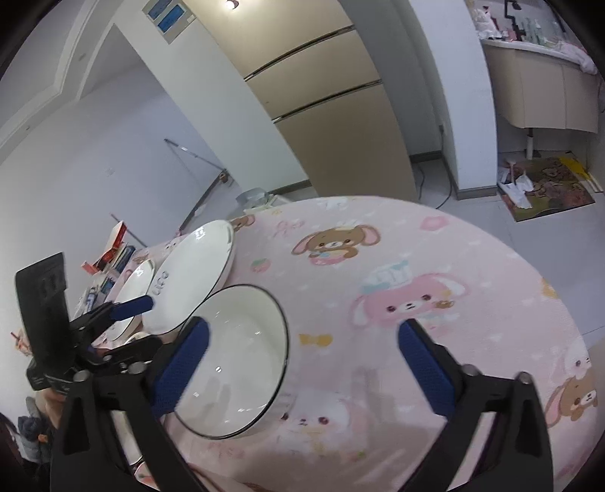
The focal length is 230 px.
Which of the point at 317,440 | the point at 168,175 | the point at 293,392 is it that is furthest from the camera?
the point at 168,175

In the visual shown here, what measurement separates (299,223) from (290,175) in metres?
1.654

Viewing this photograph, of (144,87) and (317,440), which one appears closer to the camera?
(317,440)

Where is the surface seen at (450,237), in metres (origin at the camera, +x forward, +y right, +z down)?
(0.179, 0.135, -0.013)

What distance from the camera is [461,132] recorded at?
2.522 feet

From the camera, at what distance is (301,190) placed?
1.889 metres

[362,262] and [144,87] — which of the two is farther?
[144,87]

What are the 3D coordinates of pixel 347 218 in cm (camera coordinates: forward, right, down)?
(26.2, 5.3, -4.0)

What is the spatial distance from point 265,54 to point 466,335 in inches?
41.47

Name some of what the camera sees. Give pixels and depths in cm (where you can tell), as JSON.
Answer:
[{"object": "beige fridge", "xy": [333, 113], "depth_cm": 84.4}, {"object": "bowl", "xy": [235, 359]}, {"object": "plates", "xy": [188, 276], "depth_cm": 36.2}]

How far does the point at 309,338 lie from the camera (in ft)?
0.616

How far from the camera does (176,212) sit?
2.679 meters

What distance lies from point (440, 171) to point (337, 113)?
86.9 centimetres

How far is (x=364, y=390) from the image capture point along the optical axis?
5.43 inches

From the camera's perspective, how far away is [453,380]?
0.059m

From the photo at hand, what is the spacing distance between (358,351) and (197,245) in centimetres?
32.7

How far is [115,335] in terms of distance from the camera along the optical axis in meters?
0.345

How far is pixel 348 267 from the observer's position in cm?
21.7
